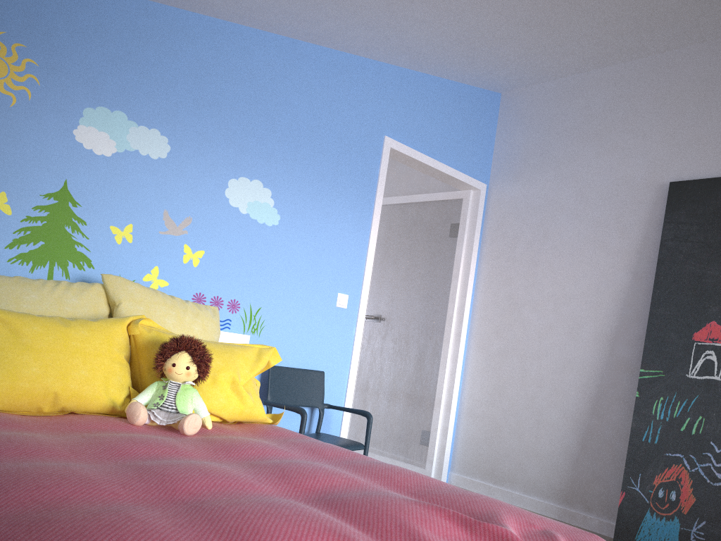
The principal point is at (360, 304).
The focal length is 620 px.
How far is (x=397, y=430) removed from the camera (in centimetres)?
459

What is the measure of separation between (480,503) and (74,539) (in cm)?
101

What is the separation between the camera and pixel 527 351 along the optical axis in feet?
13.3

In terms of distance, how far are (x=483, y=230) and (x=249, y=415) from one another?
2.65 metres

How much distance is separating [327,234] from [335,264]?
18 cm

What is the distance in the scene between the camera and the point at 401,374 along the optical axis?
4649 mm

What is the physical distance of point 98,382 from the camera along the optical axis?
2022 millimetres

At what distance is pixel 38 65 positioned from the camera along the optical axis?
251cm

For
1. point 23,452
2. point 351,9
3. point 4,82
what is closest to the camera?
point 23,452

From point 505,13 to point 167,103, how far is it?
167cm

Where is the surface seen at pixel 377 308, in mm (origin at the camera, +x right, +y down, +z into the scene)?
(136, 32, 4920)

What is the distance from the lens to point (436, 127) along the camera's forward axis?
4105 millimetres

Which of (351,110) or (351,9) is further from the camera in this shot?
(351,110)

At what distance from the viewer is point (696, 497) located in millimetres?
3011

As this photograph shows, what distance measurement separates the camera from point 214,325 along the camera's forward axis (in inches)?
110

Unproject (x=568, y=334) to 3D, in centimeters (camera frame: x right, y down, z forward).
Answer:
(129, 18, 386)

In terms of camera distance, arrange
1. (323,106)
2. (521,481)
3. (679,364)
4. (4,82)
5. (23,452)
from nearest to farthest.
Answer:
(23,452), (4,82), (679,364), (323,106), (521,481)

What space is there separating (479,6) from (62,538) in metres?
2.86

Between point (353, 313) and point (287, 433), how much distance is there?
4.73 ft

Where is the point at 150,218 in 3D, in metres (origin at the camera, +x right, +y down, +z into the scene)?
(-0.96, -0.40, 2.84)

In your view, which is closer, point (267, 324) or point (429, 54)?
point (267, 324)

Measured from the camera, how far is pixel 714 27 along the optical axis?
329 centimetres

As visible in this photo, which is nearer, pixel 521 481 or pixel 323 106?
pixel 323 106
